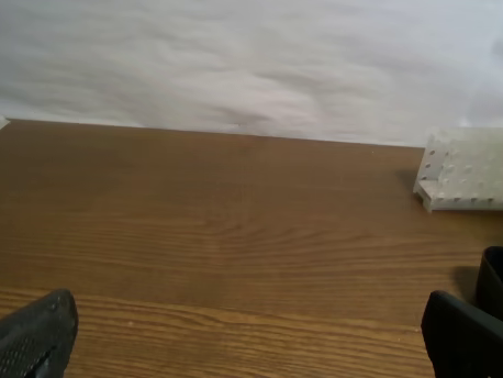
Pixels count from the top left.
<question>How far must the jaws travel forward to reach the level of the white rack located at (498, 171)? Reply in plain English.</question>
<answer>Approximately 33.1 centimeters.</answer>
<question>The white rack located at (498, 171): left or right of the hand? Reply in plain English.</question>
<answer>Right, judging by the image.</answer>
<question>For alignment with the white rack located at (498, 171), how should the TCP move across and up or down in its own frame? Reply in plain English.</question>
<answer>The gripper should go 28.0 centimeters right and 10.5 centimeters down.</answer>
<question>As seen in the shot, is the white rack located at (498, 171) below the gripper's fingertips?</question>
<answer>No.</answer>
